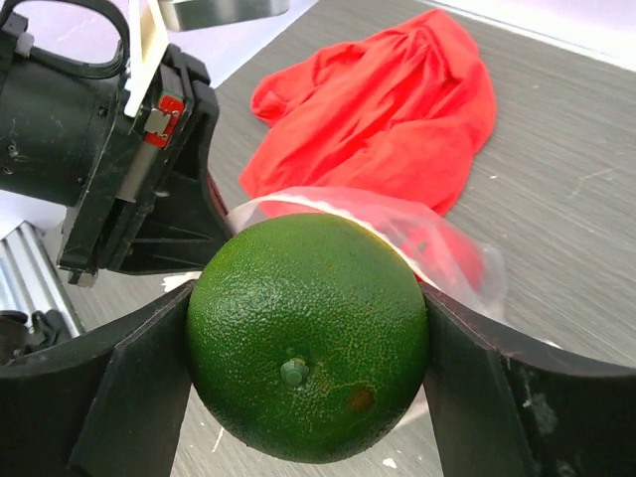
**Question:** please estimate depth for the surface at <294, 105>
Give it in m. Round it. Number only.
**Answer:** 0.55

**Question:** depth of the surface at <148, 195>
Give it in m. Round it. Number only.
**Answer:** 0.16

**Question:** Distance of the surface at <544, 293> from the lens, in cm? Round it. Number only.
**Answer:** 37

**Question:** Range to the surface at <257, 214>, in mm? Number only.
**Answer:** 219

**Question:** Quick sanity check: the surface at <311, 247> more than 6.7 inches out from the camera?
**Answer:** nope

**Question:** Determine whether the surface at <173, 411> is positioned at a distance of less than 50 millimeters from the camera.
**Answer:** nope

